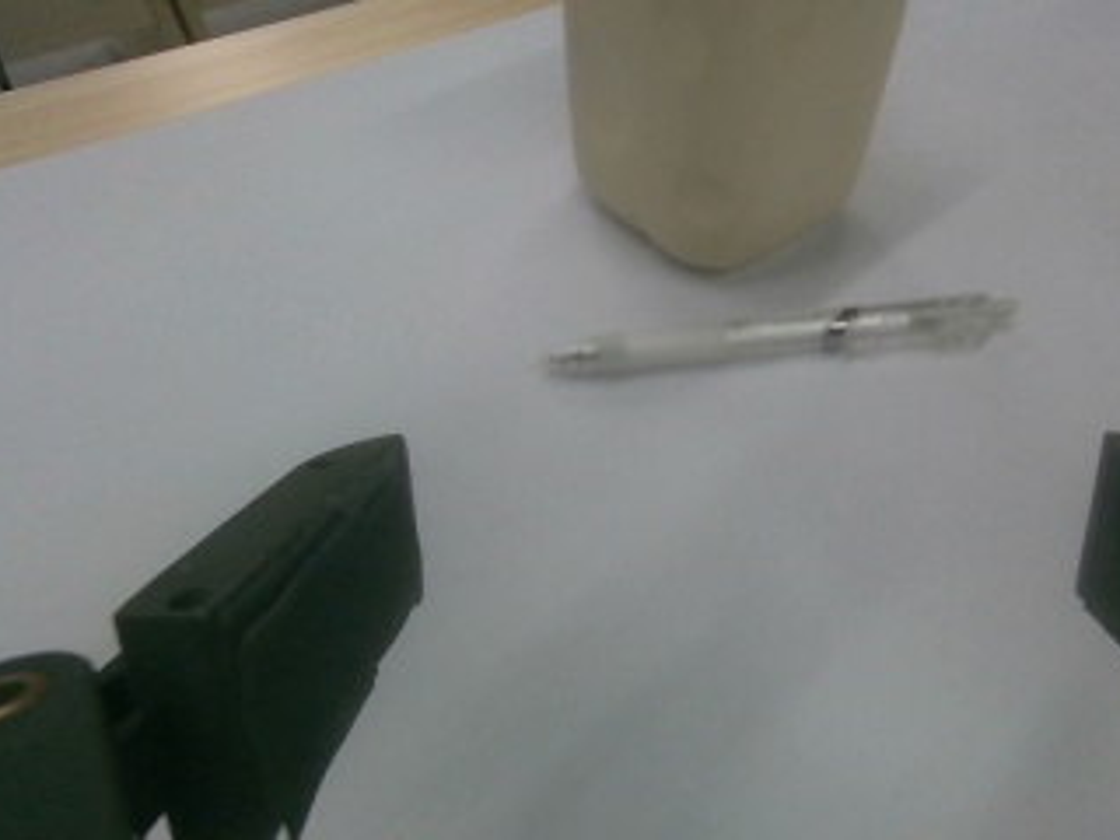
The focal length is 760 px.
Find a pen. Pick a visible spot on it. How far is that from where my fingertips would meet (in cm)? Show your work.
Where the fingertips would meet: at (741, 471), depth ≈ 11.4 cm
Pen: at (950, 323), depth ≈ 24.0 cm
Ahead = object depth - fingertip depth = 24.0 - 11.4 = 12.6 cm
Right of the fingertips ≈ 7.7 cm
Down from the fingertips ≈ -3.8 cm
Distance = √(ahead² + right² + down²) = √(12.6² + 7.7² + (-3.8)²) = 15.2 cm
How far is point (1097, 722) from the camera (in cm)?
16.8
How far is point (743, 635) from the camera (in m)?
0.18
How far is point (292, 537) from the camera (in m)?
0.07
